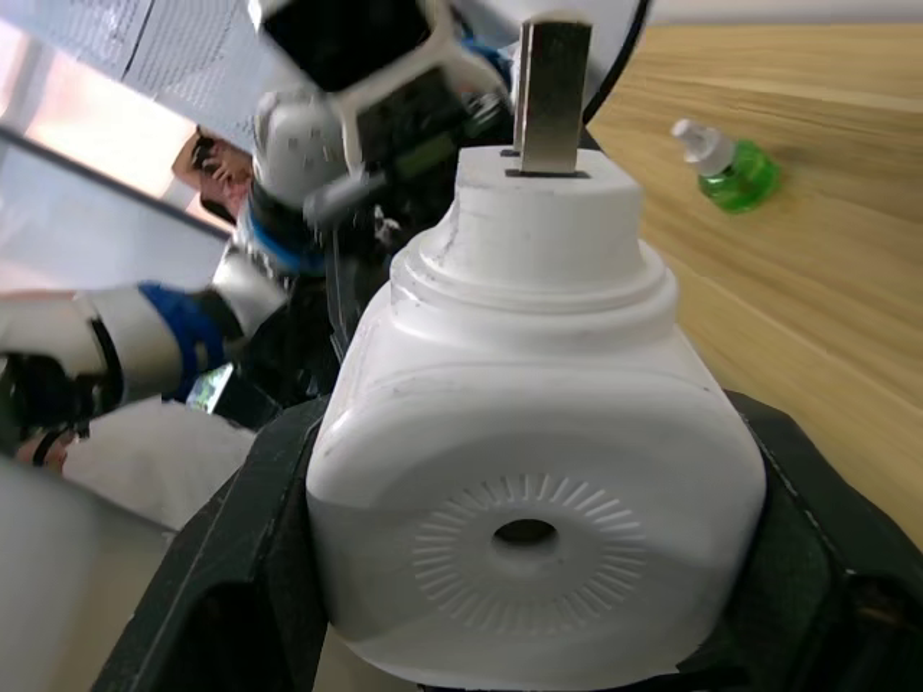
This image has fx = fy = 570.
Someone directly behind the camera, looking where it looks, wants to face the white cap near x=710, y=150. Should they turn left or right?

right

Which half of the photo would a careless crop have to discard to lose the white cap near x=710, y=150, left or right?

right

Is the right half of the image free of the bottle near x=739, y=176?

no

